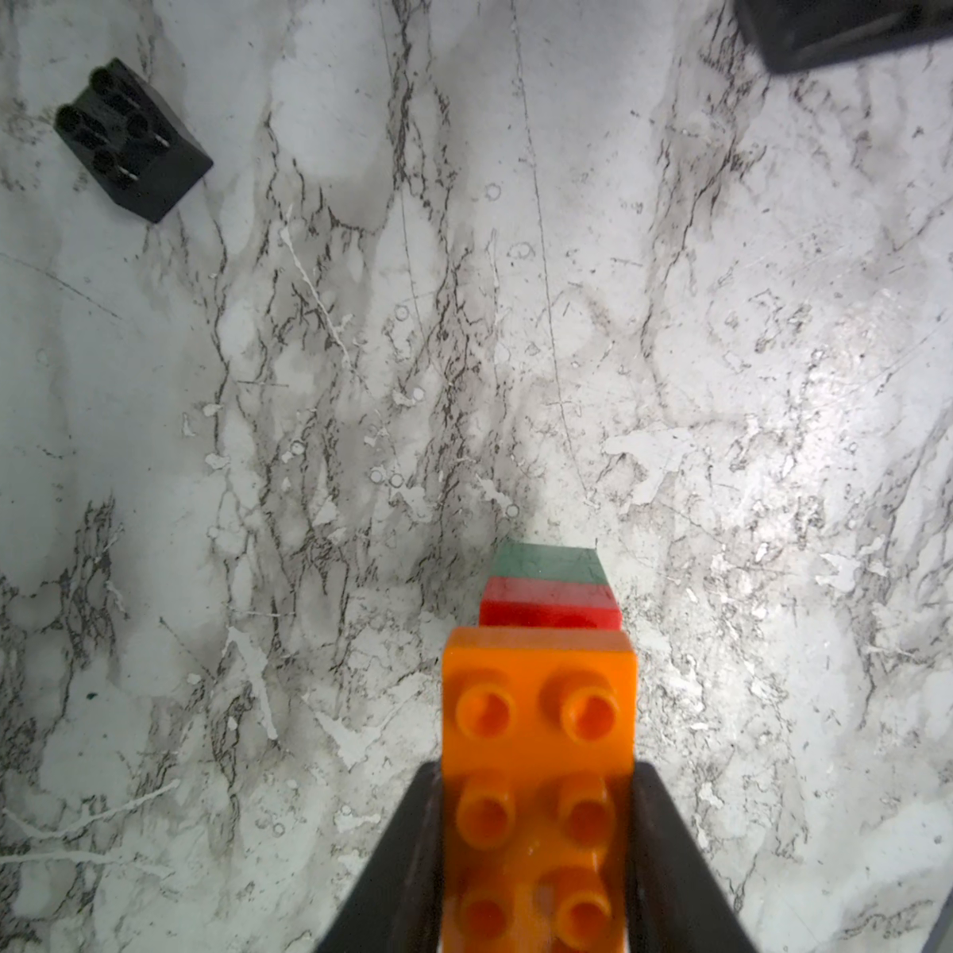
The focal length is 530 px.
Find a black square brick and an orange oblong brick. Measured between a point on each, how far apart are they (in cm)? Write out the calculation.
Black square brick: at (130, 139), depth ≈ 16.9 cm
Orange oblong brick: at (540, 741), depth ≈ 7.9 cm
Difference across the image ≈ 18.8 cm
Depth difference = 16.9 − 7.9 = 9.0 cm
Total distance = √(difference across the image² + depth difference²) = √(18.8² + 9.0²) = 20.8 cm
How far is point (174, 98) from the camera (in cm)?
18.3
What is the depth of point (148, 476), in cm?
19.9
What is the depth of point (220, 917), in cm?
22.2
